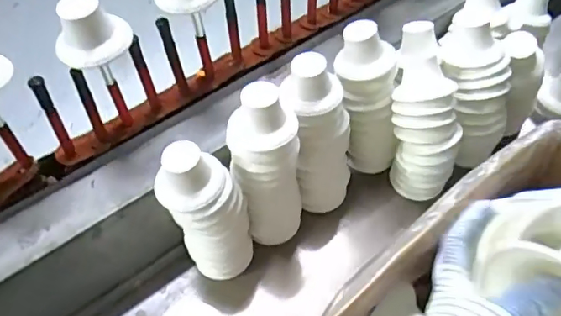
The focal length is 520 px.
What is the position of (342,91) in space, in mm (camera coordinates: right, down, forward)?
(94, -102, 786)

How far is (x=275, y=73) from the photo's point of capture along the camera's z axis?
2.964 ft

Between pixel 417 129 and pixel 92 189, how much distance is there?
509 mm

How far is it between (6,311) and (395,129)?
64.2cm

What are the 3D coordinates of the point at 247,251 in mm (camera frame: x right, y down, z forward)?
(-55, 154, 849)

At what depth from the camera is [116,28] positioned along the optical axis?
2.162 ft

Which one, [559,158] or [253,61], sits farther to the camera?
[253,61]

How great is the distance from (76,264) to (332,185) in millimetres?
418

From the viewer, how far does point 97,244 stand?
0.75m

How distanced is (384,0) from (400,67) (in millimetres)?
218

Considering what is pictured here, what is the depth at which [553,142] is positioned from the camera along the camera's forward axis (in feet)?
1.85

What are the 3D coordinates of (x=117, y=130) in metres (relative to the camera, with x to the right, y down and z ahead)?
(-0.252, -0.042, 0.801)

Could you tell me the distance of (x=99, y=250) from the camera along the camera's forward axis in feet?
2.51

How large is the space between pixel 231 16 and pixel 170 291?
45.5cm

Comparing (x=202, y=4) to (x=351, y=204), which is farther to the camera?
(x=351, y=204)

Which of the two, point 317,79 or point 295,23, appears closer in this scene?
point 317,79

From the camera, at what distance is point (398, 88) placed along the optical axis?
2.694ft

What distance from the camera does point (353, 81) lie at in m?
0.82

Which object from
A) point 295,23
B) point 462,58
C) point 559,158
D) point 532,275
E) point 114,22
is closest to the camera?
point 532,275

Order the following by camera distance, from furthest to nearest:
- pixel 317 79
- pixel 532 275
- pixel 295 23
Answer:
pixel 295 23, pixel 317 79, pixel 532 275

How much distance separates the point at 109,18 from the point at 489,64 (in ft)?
1.90

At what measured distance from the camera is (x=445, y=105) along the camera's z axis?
79.9 cm

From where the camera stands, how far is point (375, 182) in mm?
944
